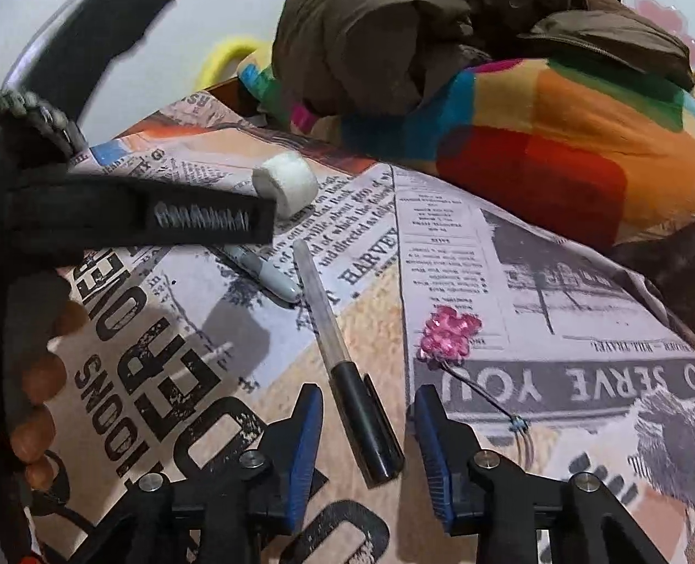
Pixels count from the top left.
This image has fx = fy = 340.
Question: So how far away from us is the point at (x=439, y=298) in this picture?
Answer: approximately 0.156 metres

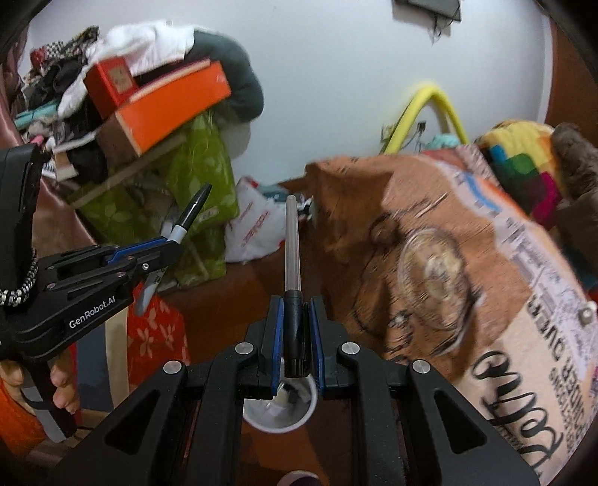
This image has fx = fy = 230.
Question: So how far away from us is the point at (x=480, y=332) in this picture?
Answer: approximately 0.200 metres

